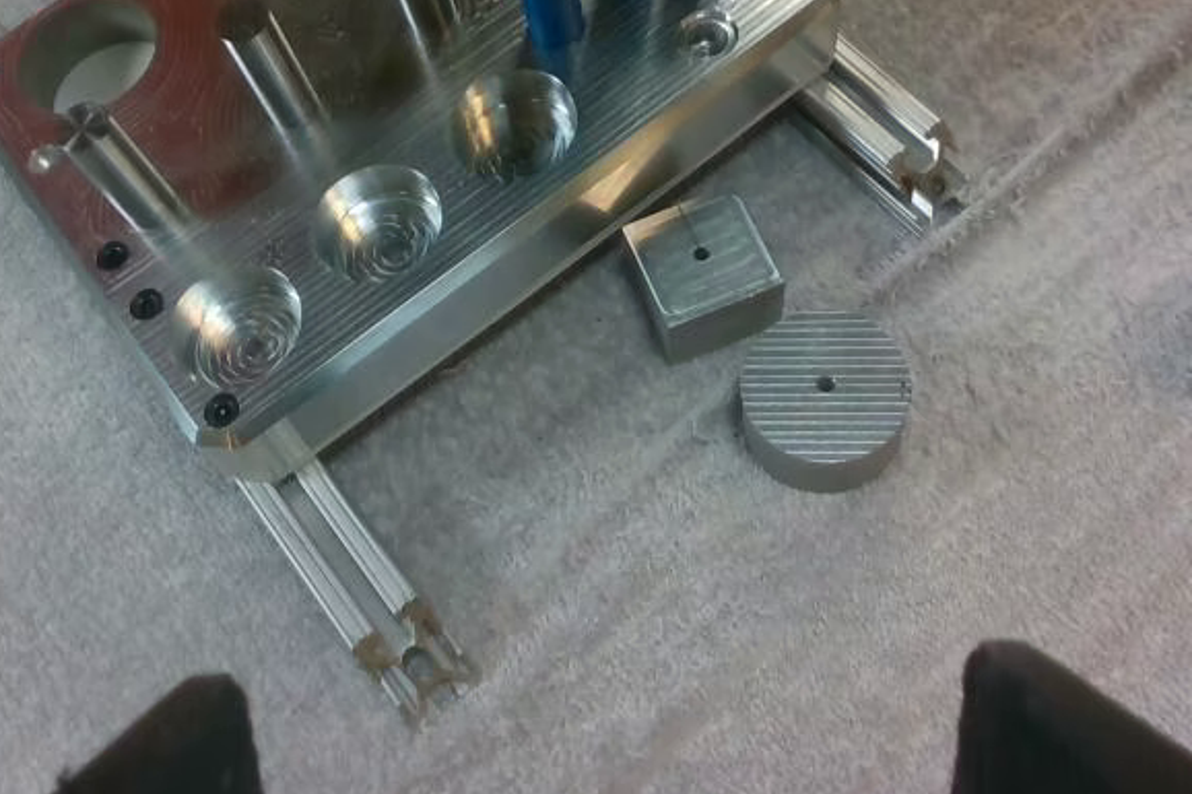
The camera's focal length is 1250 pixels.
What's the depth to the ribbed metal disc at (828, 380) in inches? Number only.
14.7
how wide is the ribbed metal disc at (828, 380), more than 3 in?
no
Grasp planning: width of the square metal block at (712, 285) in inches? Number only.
1.6
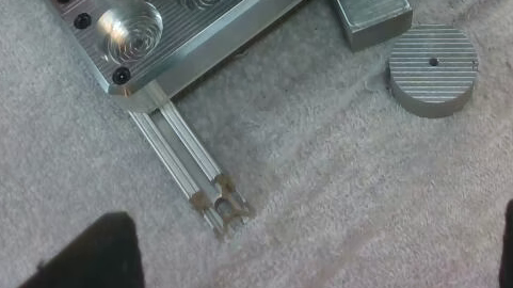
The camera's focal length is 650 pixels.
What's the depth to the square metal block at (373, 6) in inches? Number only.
15.4
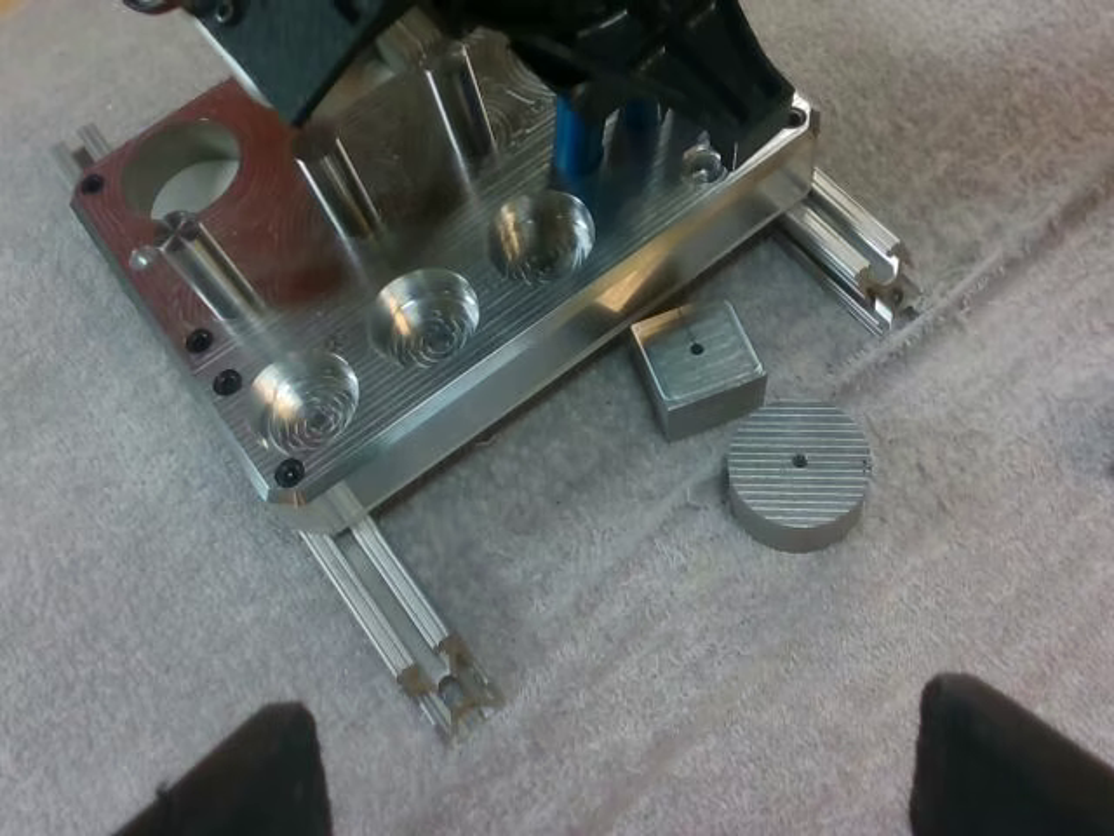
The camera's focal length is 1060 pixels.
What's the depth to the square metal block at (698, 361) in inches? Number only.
15.4
